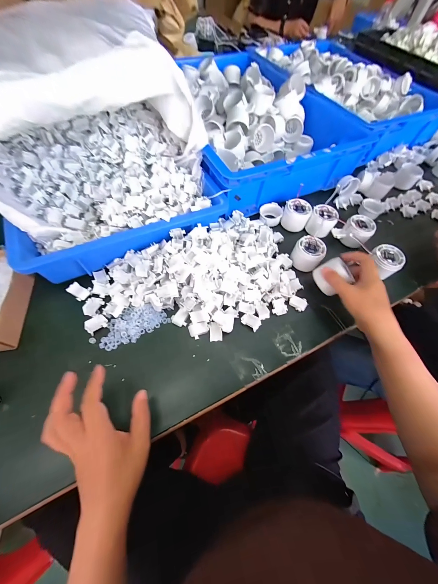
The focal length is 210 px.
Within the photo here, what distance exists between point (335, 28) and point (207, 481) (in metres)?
2.16

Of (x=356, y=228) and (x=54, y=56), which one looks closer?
(x=54, y=56)

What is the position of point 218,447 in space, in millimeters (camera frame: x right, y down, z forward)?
(-1, 367, 505)

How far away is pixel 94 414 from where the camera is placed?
0.797 feet

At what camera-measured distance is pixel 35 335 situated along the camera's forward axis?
0.37 m

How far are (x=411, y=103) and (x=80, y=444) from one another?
1065mm

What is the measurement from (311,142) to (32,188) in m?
0.70

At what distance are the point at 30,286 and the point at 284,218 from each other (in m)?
0.53

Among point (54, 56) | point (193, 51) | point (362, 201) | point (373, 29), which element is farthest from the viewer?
point (373, 29)

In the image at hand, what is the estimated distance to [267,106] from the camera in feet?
1.81

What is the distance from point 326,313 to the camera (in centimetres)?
41.5

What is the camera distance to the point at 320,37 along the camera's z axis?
4.173 ft

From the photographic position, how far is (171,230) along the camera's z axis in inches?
16.16

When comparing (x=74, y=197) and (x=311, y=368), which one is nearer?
(x=74, y=197)

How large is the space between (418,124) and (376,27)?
3.918 feet

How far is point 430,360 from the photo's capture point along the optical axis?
1.867ft

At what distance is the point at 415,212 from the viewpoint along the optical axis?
0.57 m

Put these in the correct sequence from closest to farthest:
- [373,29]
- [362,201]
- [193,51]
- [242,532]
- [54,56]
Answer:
[54,56] < [242,532] < [362,201] < [193,51] < [373,29]

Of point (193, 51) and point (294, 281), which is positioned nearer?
point (294, 281)

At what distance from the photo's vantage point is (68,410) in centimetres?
24.1

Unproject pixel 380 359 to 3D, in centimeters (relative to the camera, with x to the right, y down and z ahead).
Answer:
(25.2, 10.5, 33.4)

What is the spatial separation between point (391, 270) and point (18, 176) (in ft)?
2.37

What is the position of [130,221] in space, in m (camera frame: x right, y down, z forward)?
(-0.163, -0.132, 0.398)
